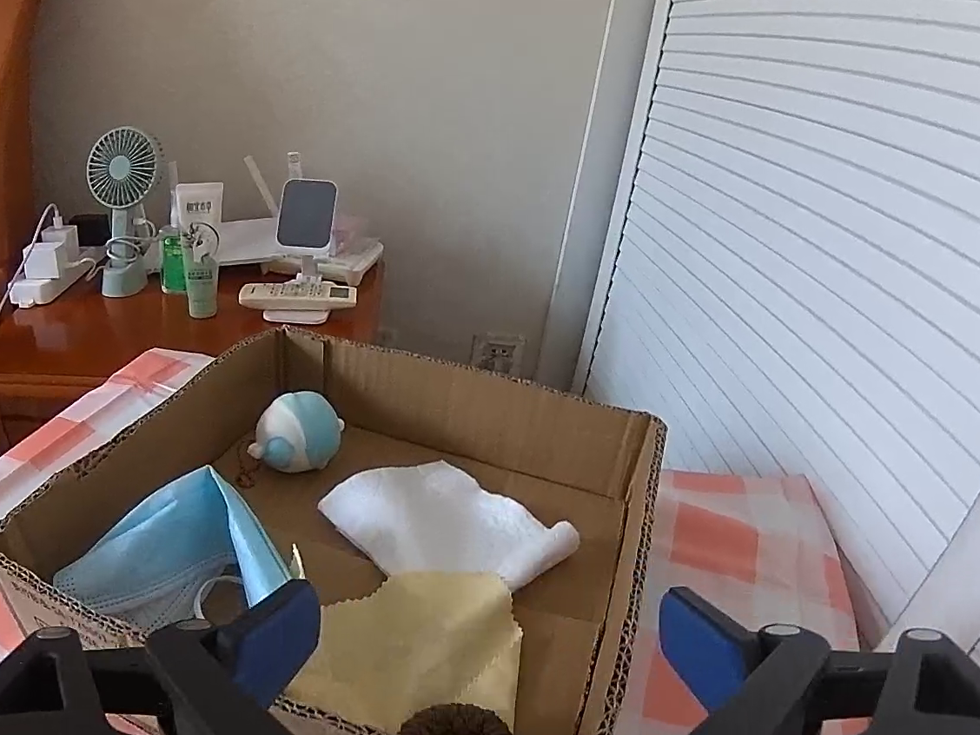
If you nudge a selection box from the brown scrunchie to the fan on this image using arrow keys, do you press left or right?
left
Which of the image's two halves, left or right, should you print if you want the fan out of the print?
right
Sweeping sideways from the photo's centre, which direction gets you to the round blue-white plush before you hit the edge, right or left?
left
If a robot mixed up left and right and fetched what it thought was the right one of the blue face mask and the brown scrunchie in this image, which would it bring, the blue face mask or the brown scrunchie?
the blue face mask
If the camera turned away from the round blue-white plush by mistake, from which edge of the view would the round blue-white plush leave, right or left?
left
If both were the same real size, which would look bigger in the photo: the round blue-white plush or the fan?
the round blue-white plush
